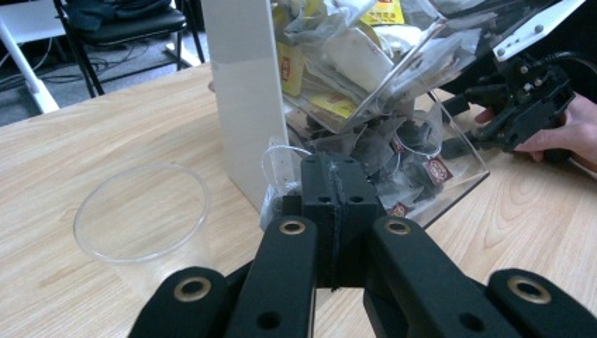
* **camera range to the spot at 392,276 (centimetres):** 6.3
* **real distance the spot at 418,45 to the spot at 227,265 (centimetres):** 20.5
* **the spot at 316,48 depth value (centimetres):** 16.0
